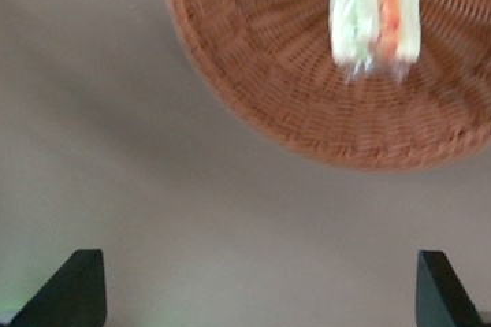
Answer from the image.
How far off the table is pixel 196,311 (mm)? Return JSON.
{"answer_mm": 0}

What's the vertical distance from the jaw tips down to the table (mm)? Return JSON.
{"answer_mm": 288}

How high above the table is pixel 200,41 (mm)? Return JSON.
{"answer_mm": 51}

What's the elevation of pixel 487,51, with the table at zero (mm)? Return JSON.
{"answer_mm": 15}

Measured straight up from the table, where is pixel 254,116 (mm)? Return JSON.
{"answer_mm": 54}

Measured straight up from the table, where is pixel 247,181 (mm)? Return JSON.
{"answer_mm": 0}

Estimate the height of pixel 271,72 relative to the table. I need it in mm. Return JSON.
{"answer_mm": 22}

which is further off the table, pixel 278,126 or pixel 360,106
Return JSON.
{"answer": "pixel 278,126"}

